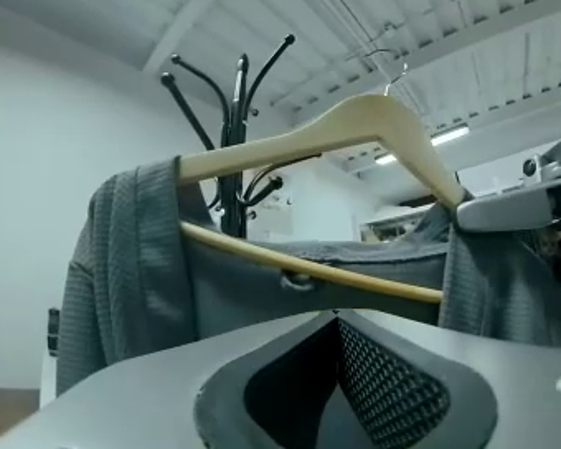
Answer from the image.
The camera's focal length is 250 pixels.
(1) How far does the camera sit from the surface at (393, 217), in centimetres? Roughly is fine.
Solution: 309 cm
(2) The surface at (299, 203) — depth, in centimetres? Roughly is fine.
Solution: 239 cm
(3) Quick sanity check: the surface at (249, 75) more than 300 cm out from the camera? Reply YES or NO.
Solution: NO
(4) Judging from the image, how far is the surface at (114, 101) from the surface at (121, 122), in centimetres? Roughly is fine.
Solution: 16 cm
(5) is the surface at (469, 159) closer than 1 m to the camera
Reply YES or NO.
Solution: NO
